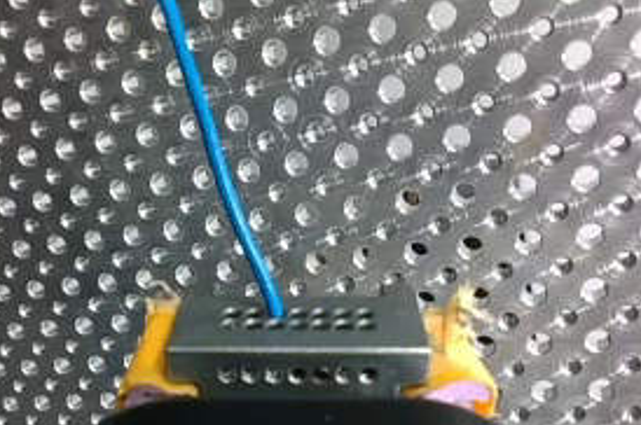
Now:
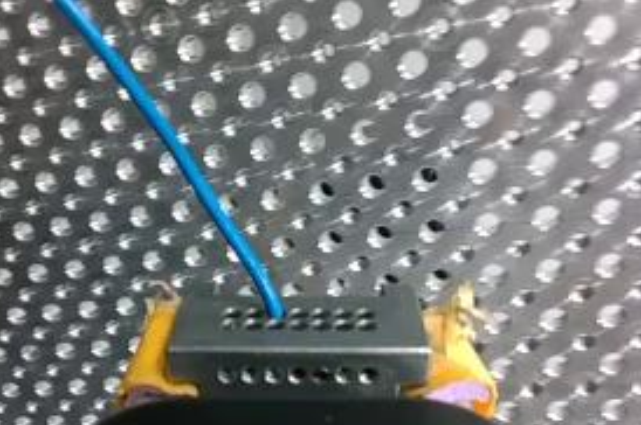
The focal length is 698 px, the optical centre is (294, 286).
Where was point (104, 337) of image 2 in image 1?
hidden
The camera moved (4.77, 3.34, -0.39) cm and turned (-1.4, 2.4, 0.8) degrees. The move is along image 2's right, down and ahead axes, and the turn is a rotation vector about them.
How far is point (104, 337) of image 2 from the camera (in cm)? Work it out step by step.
Match in image 1: hidden, so can't triangulate
Estimated depth ≈ 32.9 cm
